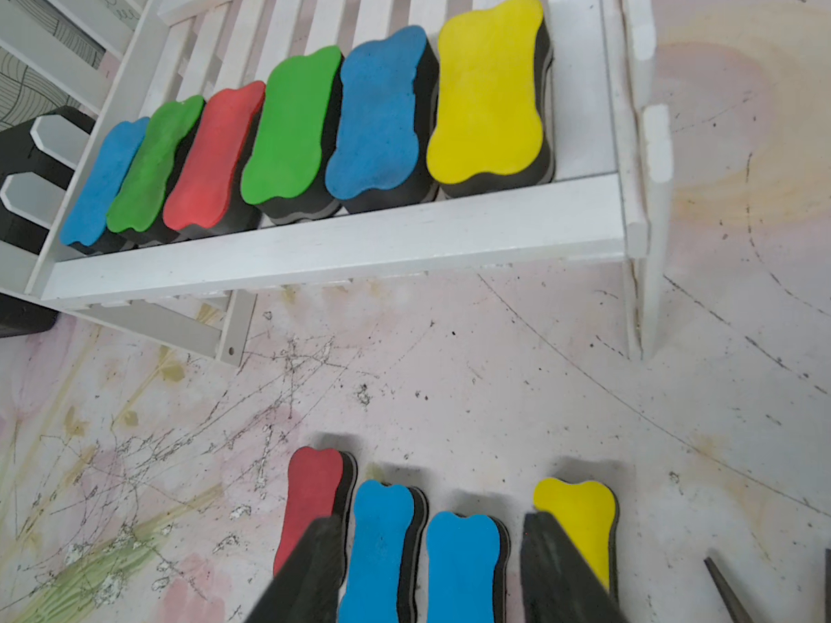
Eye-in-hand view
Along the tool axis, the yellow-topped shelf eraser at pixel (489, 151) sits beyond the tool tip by 8 cm.
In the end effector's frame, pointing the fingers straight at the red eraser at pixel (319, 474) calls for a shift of 6 cm to the left and 13 cm down.
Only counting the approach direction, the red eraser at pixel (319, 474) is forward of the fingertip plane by 13 cm.
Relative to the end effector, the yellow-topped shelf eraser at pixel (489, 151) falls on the right.
